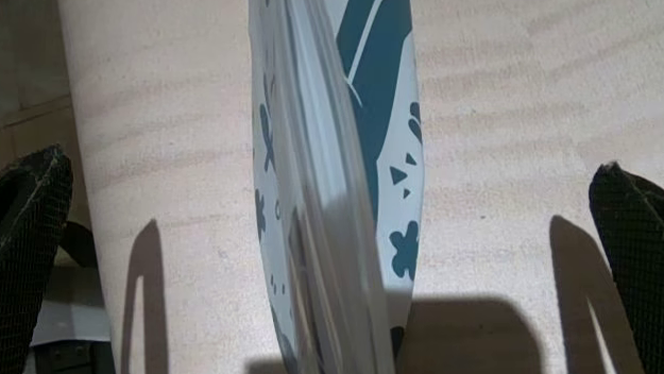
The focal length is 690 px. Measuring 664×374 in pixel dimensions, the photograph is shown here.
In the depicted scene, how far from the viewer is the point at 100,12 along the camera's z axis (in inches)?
7.87

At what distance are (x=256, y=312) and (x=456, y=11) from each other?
9.5 centimetres

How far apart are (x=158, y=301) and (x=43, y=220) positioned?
7.6 centimetres

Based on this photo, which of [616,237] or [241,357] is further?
[241,357]

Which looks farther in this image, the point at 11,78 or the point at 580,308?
the point at 11,78

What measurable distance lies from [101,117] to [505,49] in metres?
0.112

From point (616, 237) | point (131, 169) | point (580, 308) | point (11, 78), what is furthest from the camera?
point (11, 78)

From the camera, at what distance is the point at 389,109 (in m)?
0.168

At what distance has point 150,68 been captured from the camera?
190 mm

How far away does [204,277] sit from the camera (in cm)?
17.0

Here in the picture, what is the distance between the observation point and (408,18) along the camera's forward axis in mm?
181

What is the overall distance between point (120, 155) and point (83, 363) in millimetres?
597

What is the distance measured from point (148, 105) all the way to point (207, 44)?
24mm

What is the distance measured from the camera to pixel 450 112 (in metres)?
0.177

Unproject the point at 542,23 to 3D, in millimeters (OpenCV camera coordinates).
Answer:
(54, -42, 183)

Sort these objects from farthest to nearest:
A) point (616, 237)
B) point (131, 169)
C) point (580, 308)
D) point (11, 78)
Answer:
point (11, 78) → point (131, 169) → point (580, 308) → point (616, 237)

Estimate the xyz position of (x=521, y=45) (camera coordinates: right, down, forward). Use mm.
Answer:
(48, -36, 181)

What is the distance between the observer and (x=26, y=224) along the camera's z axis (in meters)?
0.092

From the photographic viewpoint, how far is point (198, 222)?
17.4 cm

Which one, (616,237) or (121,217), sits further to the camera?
(121,217)

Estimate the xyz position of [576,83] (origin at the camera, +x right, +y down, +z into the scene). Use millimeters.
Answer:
(60, -26, 177)

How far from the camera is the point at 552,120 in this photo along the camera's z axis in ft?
0.572
